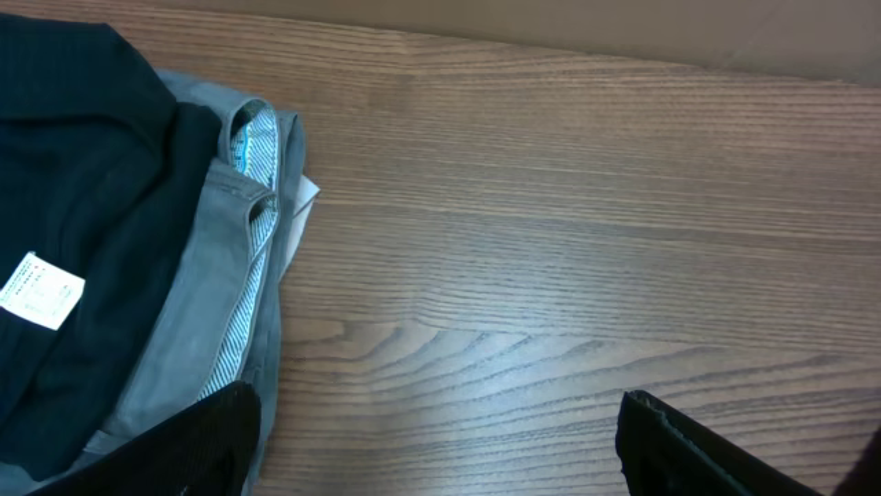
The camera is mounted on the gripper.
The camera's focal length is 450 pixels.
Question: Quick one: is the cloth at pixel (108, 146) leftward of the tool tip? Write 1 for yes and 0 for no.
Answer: 1

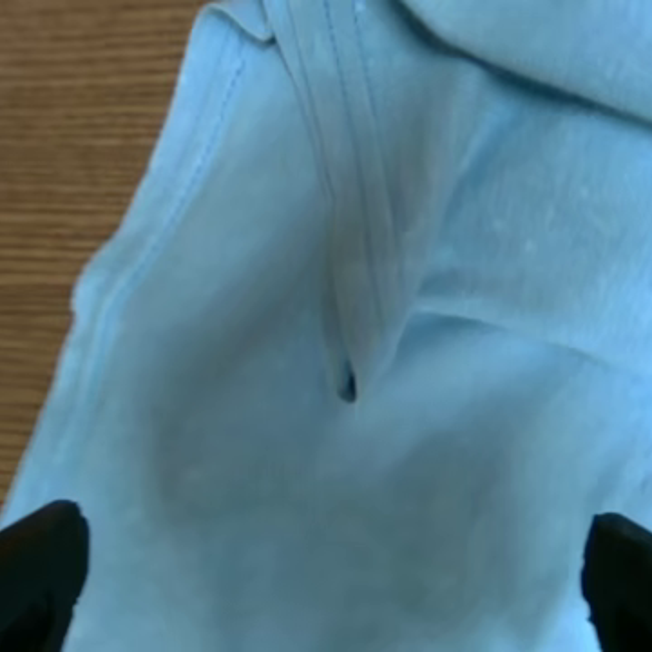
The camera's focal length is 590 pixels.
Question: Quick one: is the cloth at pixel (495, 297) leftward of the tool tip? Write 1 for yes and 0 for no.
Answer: 0

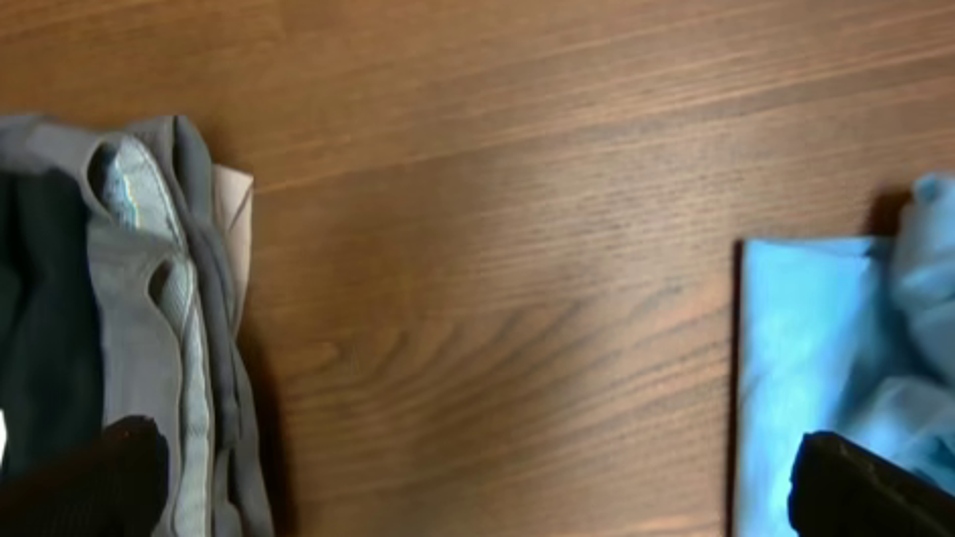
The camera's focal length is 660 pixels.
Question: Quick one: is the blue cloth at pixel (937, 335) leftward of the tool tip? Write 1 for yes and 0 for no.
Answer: 0

